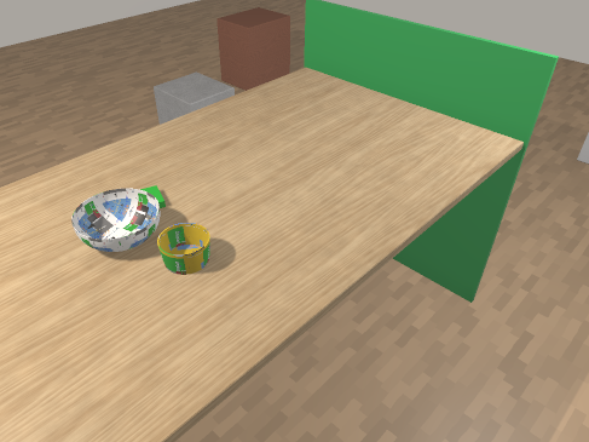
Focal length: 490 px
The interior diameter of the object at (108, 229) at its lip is 20.7 cm.
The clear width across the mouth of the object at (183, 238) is 11.6 cm.
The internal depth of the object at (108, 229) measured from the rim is 7.7 cm.
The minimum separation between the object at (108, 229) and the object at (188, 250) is 3.2 cm.
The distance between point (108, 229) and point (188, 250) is 23.5 cm.
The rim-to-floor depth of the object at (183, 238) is 6.2 cm.
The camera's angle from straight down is 52°.
